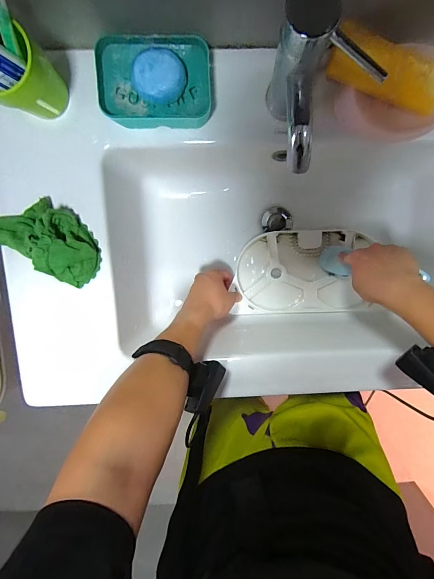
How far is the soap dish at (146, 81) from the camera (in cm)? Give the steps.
Edge pixels: (96, 81), (213, 81)
Actual size ≈ 14.8 cm
Size in the image = 213 - 96 = 117 px
Focal length ≈ 320 px
Depth = focal length · actual size / size in the image = 320 · 14.8 / 117 = 40.5 cm
